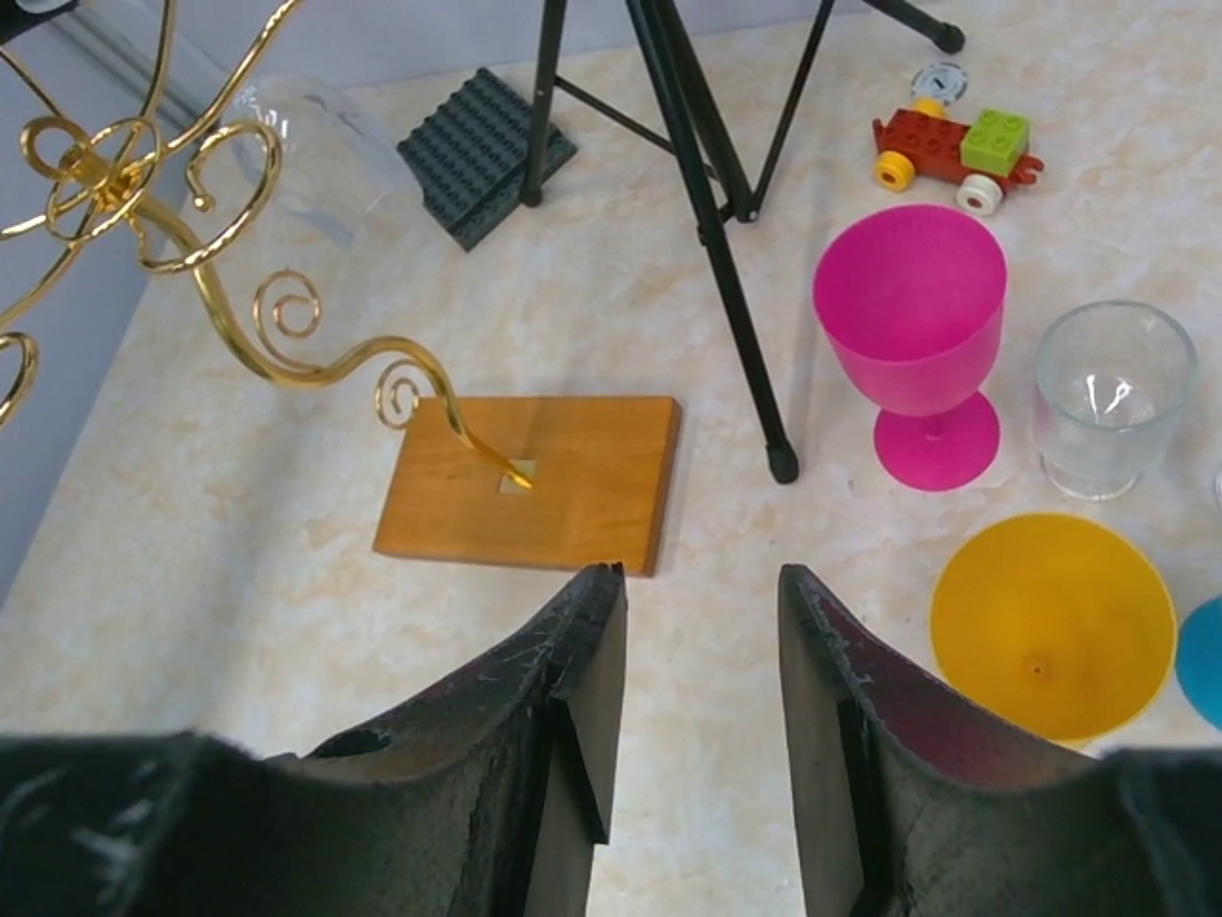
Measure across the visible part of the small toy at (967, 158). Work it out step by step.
True span: about 10.9 cm
Edges: (875, 141), (1037, 171)
Span in the image = sqrt((1037 - 875)^2 + (171 - 141)^2) = 165 px
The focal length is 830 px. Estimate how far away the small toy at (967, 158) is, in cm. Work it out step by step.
Depth = focal length * true span / span in the image = 830 * 10.9 / 165 = 54.8 cm
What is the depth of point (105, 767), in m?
0.033
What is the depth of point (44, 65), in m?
0.772
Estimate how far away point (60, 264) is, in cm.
30.1
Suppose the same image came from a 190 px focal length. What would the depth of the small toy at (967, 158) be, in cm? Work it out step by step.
Depth = focal length * true span / span in the image = 190 * 10.9 / 165 = 12.6 cm
